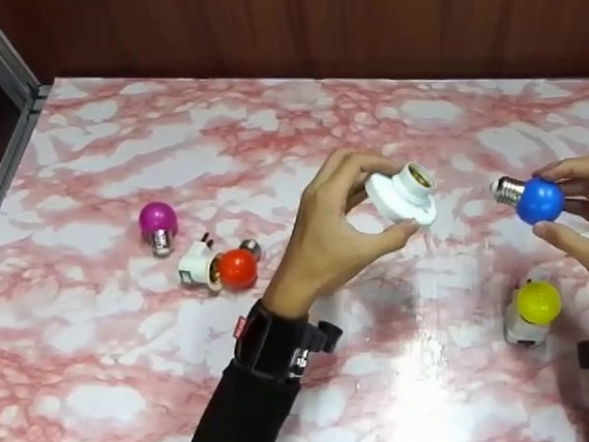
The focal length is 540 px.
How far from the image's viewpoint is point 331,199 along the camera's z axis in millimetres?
466

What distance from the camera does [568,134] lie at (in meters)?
0.720

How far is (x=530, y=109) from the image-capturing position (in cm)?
75.2

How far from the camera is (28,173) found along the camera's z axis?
805 millimetres

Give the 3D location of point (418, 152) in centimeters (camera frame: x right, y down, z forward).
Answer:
(17.1, -9.5, 73.7)

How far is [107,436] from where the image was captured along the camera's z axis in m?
0.595

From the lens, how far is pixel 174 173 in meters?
0.770

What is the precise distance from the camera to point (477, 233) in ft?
2.154

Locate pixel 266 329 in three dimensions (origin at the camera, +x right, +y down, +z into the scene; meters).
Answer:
(-0.022, 0.089, 0.452)

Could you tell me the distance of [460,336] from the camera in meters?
0.590

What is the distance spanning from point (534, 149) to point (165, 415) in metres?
0.568

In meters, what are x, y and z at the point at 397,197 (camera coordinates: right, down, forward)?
(0.092, -0.021, 0.482)

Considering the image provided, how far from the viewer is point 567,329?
0.573 m

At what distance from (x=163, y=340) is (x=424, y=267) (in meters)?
0.314
